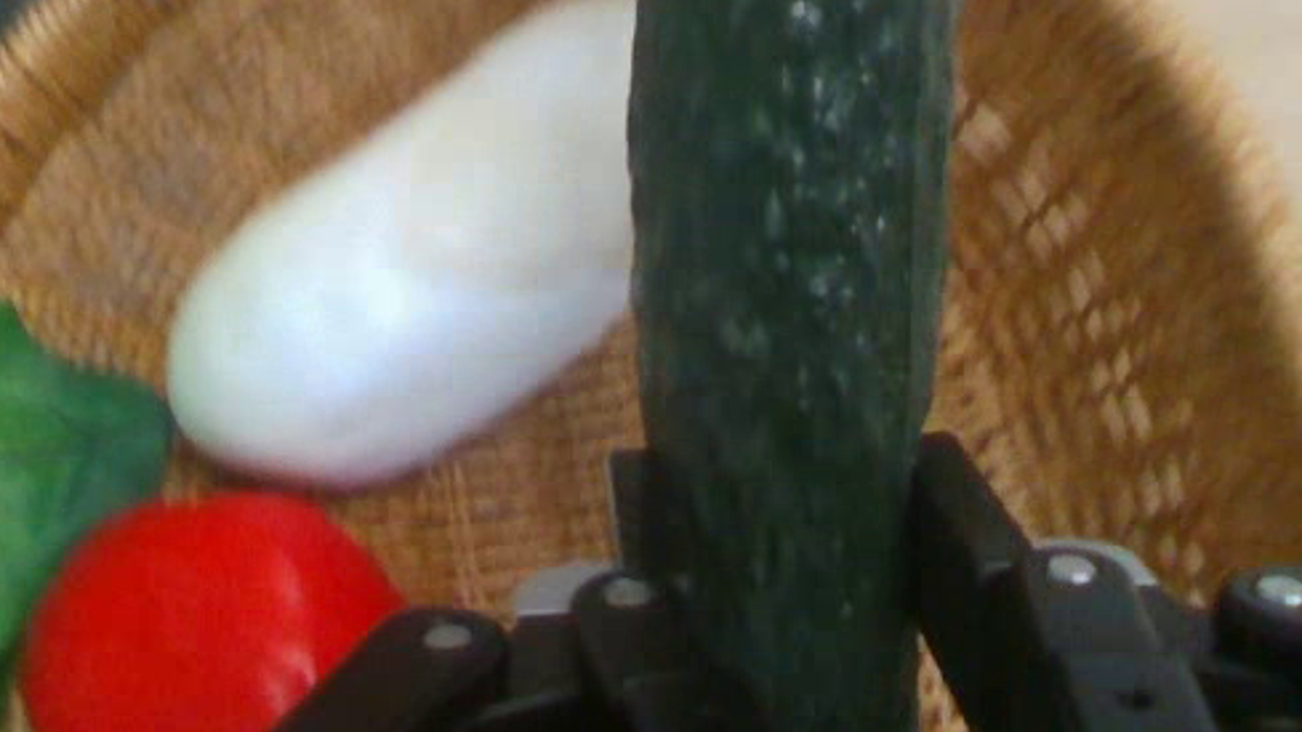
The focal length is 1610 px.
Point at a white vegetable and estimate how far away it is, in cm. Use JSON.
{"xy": [422, 283], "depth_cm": 28.7}
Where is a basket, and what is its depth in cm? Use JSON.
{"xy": [248, 9], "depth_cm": 32.6}
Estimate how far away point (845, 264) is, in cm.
15.4
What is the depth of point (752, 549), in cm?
16.2
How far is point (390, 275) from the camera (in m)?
0.29
